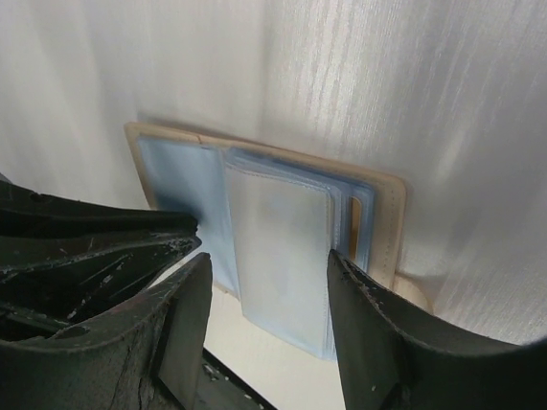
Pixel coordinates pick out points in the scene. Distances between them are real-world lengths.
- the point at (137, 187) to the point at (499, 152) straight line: 8.7in
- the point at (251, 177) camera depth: 6.7in
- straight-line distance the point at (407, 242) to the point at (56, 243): 6.1in
